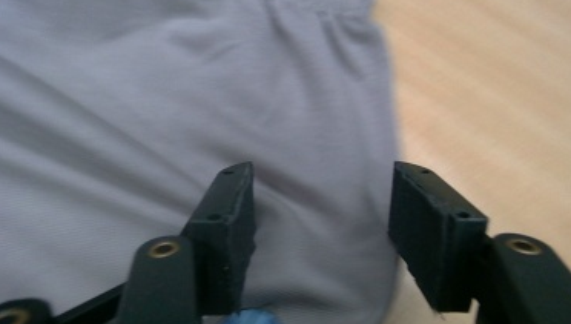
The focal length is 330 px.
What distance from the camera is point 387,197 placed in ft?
0.355

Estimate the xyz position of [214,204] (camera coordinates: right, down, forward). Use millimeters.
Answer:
(-16, 10, 75)

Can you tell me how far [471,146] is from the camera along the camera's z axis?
0.458 ft

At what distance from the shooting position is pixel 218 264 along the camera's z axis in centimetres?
7.0

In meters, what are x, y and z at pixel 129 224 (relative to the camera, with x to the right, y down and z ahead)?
(-0.045, 0.018, 0.097)

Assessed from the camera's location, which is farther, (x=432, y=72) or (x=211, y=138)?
(x=432, y=72)

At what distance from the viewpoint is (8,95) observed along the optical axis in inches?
4.03

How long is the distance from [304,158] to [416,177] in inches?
1.42

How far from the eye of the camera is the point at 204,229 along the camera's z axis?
2.70 inches

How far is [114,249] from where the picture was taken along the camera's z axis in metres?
0.095

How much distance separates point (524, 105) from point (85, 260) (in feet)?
0.612

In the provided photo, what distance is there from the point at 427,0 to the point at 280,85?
0.103m

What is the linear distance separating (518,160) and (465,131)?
1.02 inches

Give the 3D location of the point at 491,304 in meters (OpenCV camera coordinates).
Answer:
(0.040, 0.028, 0.063)

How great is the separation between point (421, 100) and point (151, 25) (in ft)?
0.394

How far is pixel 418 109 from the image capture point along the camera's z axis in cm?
14.3

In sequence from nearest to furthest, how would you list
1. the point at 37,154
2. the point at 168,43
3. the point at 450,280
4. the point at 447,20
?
the point at 450,280
the point at 37,154
the point at 168,43
the point at 447,20

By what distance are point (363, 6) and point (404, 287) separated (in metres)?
0.128

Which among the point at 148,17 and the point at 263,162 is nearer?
the point at 263,162

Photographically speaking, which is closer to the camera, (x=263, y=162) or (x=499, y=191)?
(x=263, y=162)

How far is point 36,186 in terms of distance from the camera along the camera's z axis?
9.7 cm

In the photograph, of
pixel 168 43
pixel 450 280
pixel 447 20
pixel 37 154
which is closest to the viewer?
pixel 450 280

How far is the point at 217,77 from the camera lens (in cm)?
12.1
